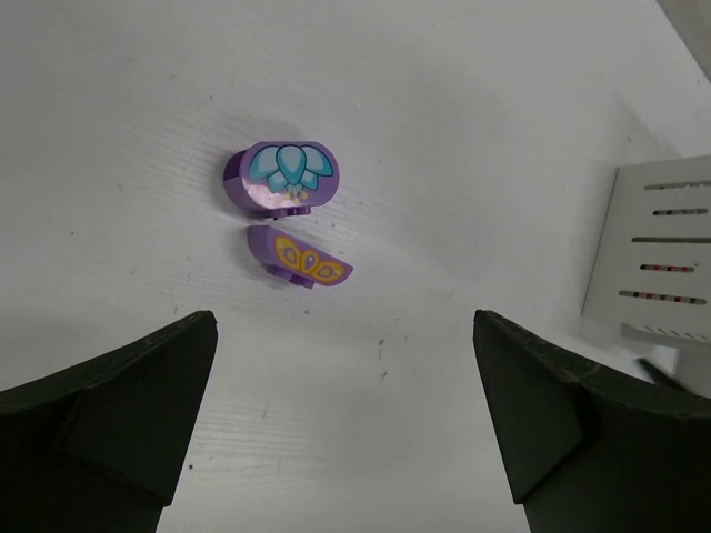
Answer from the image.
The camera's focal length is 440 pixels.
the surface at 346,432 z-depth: 0.323 metres
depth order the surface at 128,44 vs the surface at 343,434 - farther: The surface at 343,434
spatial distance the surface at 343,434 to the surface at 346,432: 0.002 metres
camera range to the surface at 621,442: 0.066 metres
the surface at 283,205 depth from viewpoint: 0.249 metres
